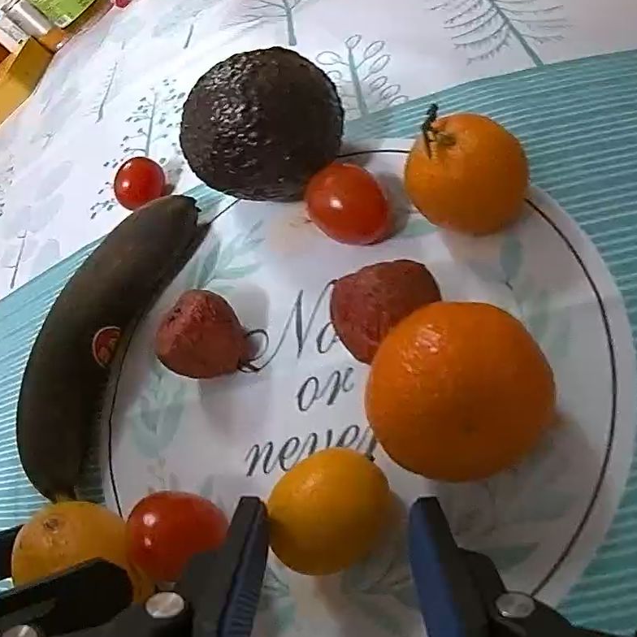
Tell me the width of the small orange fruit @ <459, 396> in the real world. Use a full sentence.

The breadth of the small orange fruit @ <459, 396> is about 4 cm.

